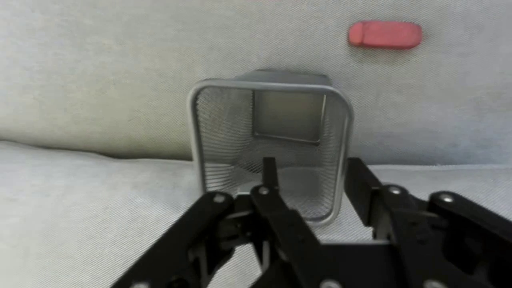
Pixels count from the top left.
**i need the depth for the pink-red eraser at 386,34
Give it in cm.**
25.4 centimeters

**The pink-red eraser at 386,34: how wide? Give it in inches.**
0.9 inches

